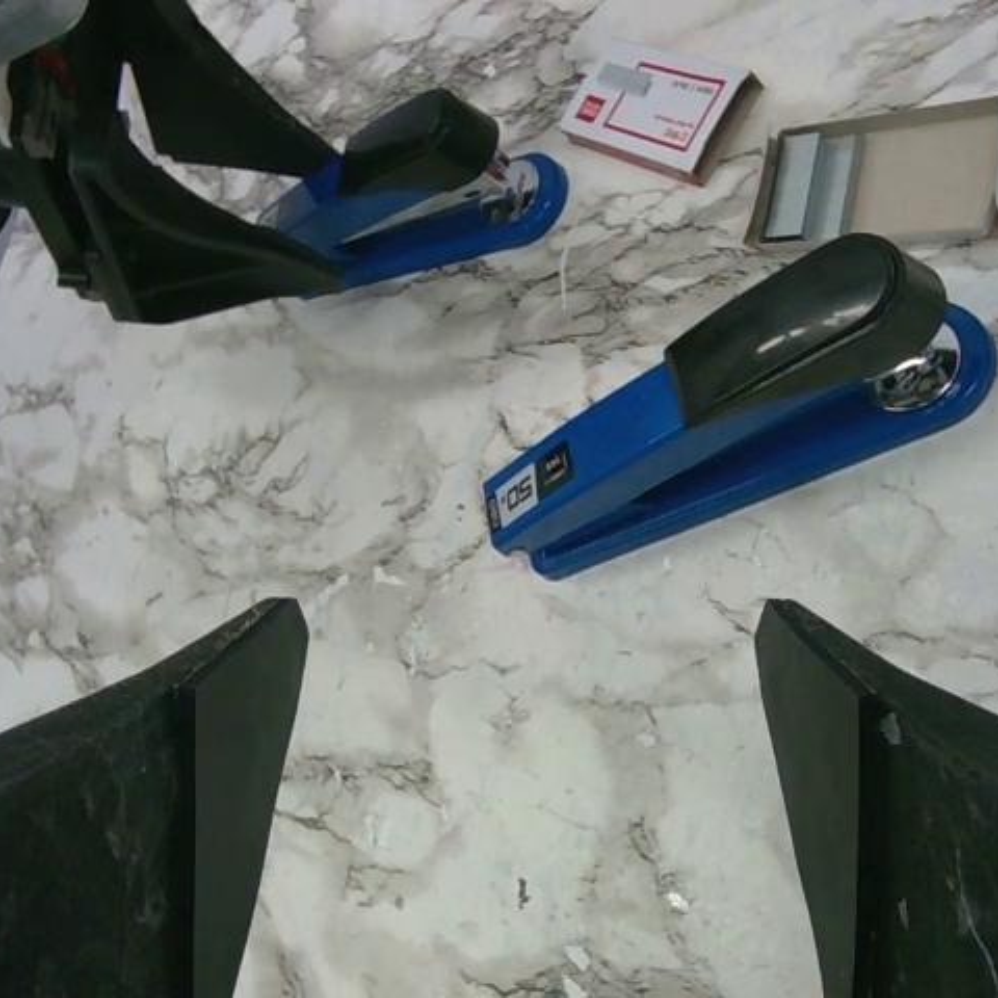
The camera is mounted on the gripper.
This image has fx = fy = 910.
Euclidean distance to the box at (662, 102) from fingertips (inches): 9.2
the stapler at (822, 373) side-to-side offset (inches; count right as positive): 2.6
